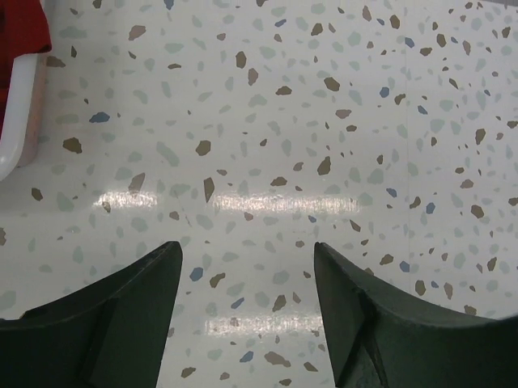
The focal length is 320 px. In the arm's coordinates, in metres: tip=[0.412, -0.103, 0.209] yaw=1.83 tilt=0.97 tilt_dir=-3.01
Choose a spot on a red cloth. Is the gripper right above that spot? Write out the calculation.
Red cloth: at (24, 26)
Spot straight below the gripper: (221, 240)
Gap right in the picture ≈ -0.142 m
Gap up in the picture ≈ 0.146 m
Picture right, in the arm's axes = (cos(yaw), sin(yaw)) = (cos(1.83), sin(1.83)) = (-0.256, 0.967)
Picture up, in the arm's axes = (-sin(yaw), cos(yaw)) = (-0.967, -0.256)
Move = gap right · picture right + gap up · picture up = -0.142 · (-0.256, 0.967) + 0.146 · (-0.967, -0.256) = (-0.105, -0.175) m
Target = tip + move = (0.412, -0.103) + (-0.105, -0.175) = (0.307, -0.278) m
Distance to move = √((-0.105)² + (-0.175)²) = 0.204 m
Lined up (within 0.02 m)? 0.204 ≥ 0.02, so no
